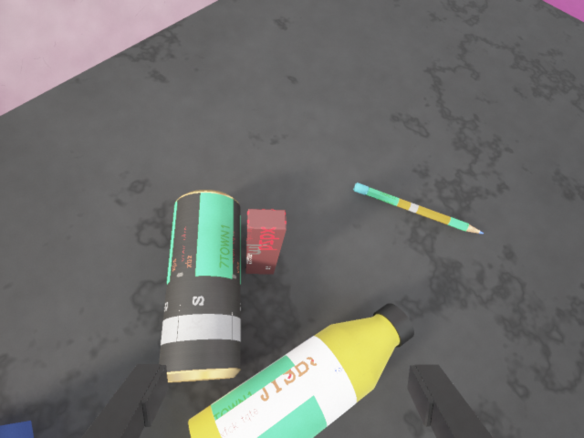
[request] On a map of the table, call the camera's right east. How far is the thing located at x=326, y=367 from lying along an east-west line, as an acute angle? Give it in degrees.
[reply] 32 deg
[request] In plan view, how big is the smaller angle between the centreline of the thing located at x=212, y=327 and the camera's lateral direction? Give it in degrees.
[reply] 86 deg
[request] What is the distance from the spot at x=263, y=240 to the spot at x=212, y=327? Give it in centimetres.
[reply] 6.4 centimeters
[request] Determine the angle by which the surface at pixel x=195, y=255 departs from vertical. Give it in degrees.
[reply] 81 deg
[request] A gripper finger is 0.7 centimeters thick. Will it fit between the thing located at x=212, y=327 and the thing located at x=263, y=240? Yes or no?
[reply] No
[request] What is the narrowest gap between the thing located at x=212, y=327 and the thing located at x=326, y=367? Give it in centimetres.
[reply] 0.6 centimeters
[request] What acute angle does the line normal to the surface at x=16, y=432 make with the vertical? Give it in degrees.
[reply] 90 deg
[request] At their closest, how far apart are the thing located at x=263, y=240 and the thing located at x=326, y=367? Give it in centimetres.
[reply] 6.1 centimeters
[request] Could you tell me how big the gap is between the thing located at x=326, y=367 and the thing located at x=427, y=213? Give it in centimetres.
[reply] 10.9 centimeters
